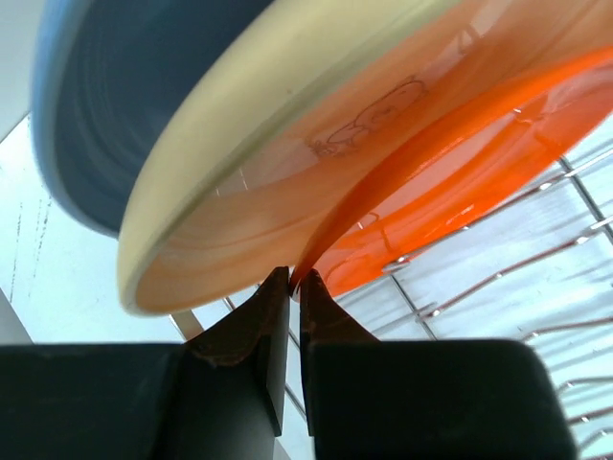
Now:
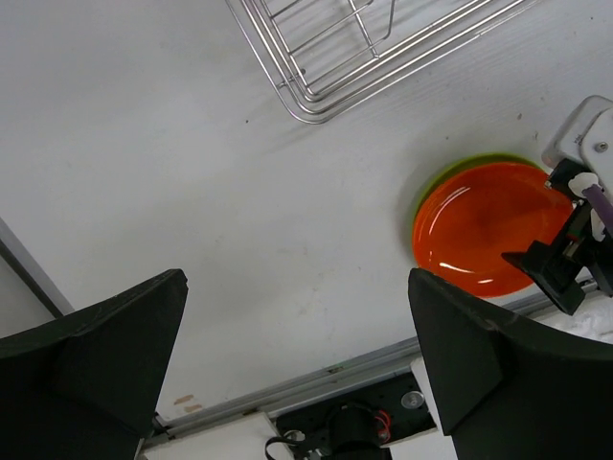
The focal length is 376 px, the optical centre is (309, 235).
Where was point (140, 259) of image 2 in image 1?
out of view
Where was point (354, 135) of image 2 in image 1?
out of view
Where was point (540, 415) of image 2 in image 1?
on the gripper
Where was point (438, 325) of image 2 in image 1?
on the gripper
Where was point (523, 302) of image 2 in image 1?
out of view
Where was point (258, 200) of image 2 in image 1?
out of view
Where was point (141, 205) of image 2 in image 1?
out of view
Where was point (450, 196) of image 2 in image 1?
out of view
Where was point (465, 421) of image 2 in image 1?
on the gripper
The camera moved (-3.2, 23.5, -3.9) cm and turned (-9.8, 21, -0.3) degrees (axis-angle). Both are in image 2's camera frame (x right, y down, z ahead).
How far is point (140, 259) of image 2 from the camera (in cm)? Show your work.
Match in image 1: out of view, so can't triangulate
Depth ~ 41.7 cm
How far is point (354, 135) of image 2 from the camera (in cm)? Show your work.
Match in image 1: out of view, so can't triangulate
Depth ~ 36.6 cm
